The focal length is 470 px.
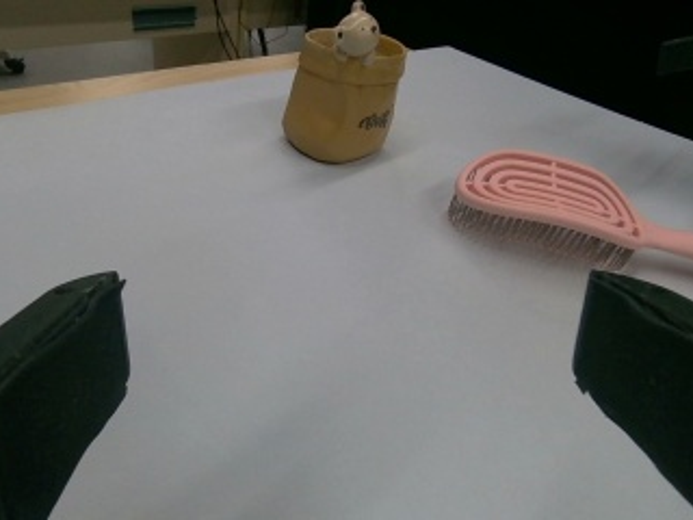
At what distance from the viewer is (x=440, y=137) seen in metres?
0.43

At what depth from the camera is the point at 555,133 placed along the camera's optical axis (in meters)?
0.49

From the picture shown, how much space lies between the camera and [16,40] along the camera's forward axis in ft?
3.80

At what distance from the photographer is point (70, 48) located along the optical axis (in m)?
2.01

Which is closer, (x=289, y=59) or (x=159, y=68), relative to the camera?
(x=289, y=59)

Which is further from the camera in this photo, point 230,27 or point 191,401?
point 230,27

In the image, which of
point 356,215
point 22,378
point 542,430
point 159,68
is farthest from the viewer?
point 159,68

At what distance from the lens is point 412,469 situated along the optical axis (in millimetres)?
177

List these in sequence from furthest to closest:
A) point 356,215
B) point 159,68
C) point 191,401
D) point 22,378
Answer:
point 159,68 > point 356,215 > point 191,401 > point 22,378

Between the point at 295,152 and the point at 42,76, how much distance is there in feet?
6.40

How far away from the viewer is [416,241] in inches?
11.60

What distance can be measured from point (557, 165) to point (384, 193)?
0.12m

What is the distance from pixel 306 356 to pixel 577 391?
0.414 feet

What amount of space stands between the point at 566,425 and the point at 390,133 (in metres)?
0.28

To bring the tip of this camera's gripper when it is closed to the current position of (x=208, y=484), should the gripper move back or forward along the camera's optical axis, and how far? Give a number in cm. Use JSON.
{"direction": "forward", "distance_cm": 4.2}

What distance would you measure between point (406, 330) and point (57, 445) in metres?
0.18

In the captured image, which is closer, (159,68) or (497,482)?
(497,482)

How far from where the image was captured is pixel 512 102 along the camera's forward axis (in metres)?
0.54

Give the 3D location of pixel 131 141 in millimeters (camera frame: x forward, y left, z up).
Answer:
(323, 154, 85)

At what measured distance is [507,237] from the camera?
31.8cm

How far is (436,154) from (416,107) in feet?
0.34

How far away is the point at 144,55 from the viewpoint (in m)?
2.10

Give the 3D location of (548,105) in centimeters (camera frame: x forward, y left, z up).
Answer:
(55.4, -22.8, 17.6)

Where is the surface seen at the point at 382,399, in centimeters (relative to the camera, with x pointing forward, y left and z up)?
(19.9, -1.4, -5.8)

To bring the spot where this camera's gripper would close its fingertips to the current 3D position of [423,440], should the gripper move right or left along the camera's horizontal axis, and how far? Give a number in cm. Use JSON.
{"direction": "right", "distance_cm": 3.1}

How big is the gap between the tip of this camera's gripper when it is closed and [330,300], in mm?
126

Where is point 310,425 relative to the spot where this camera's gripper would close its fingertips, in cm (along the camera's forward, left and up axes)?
(6.8, 1.3, -5.7)
